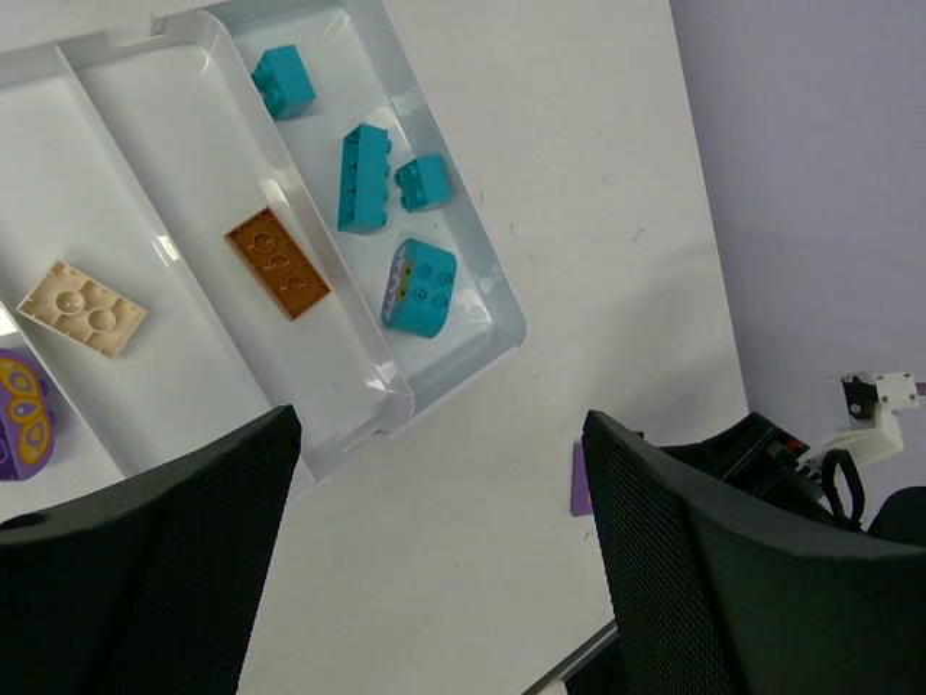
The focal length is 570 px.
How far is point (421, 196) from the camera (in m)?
0.380
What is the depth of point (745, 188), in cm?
59.4
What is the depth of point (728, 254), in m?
0.634
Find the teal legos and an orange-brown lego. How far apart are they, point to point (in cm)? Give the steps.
Teal legos: at (363, 175), depth ~ 35.5 cm
Orange-brown lego: at (277, 262), depth ~ 34.9 cm
Difference in the image plane ~ 7.6 cm
Depth difference = 35.5 - 34.9 = 0.6 cm
Total distance = sqrt(difference in the image plane**2 + depth difference**2) = sqrt(7.6**2 + 0.6**2) = 7.6 cm
